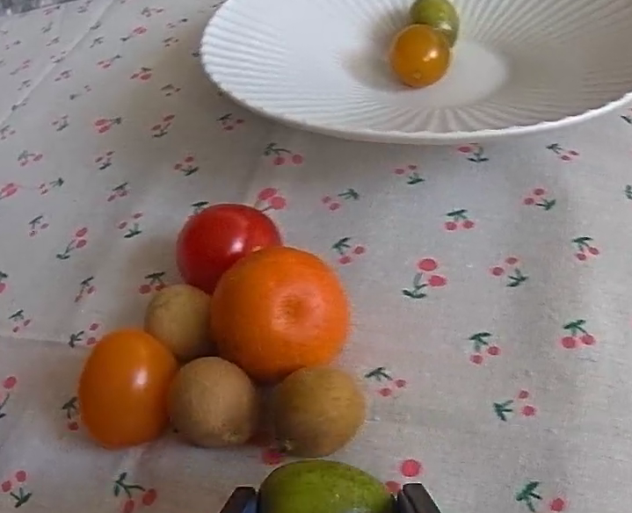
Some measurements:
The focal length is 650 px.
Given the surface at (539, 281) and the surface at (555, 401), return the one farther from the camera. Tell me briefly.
I'd go with the surface at (539, 281).
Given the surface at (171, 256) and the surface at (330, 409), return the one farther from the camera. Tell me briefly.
I'd go with the surface at (171, 256).
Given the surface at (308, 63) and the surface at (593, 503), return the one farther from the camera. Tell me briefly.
I'd go with the surface at (308, 63).
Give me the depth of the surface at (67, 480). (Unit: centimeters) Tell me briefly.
Somewhere near 19.5 cm.
